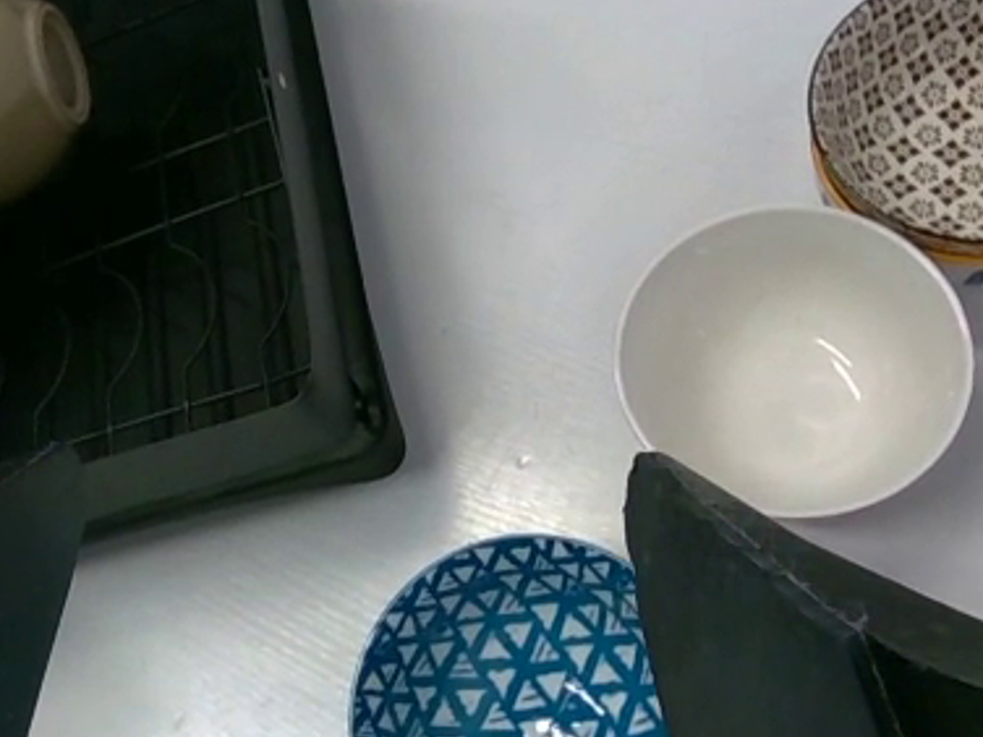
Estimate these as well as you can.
If you cut the picture in two and binned the half without the part of the dish rack near (163, 317), which half, left or right, did you bin?
=> right
The white bowl near (796, 348) should sit in the middle of the final image. Adding canvas is not allowed, only trimming: which side, left or right?
=> left
